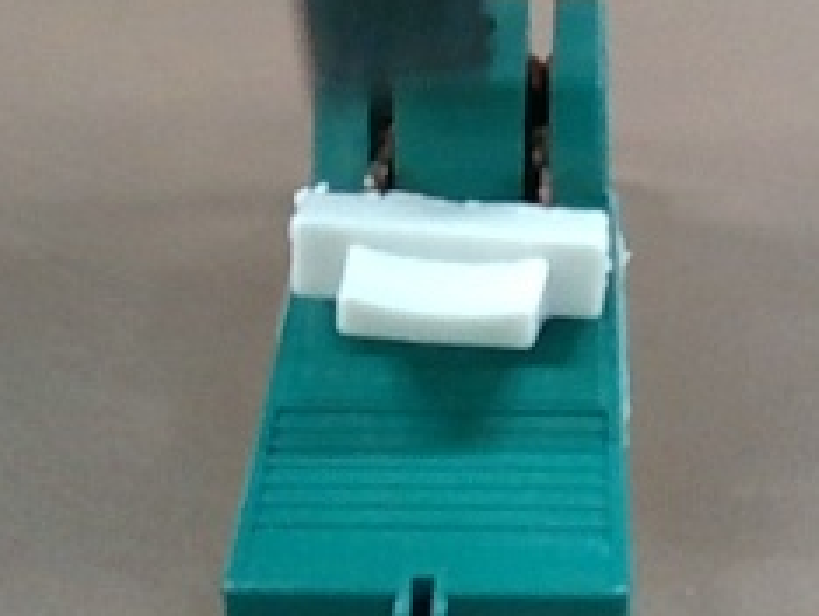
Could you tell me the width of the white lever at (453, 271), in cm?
Approximately 1.1 cm

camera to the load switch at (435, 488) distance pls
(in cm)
Approximately 15.2 cm

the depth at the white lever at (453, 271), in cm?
Approximately 16.5 cm

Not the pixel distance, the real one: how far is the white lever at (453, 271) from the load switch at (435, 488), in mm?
Approximately 27 mm

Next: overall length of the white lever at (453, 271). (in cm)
Approximately 2.4 cm

